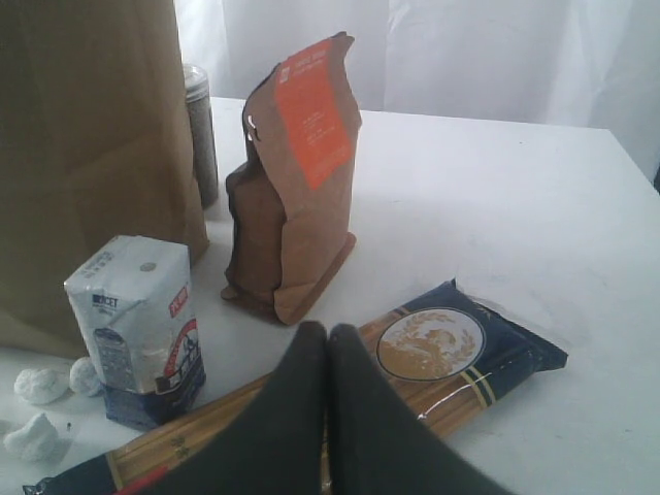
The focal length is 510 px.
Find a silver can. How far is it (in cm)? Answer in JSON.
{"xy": [201, 134], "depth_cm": 46.9}
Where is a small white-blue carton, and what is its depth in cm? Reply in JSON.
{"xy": [138, 330], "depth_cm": 24.6}
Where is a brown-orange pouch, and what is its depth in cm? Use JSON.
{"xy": [294, 175], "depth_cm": 31.9}
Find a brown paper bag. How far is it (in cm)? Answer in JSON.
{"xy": [83, 155], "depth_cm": 28.0}
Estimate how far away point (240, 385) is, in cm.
32.2
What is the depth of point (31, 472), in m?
0.270
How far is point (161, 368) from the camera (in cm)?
26.7
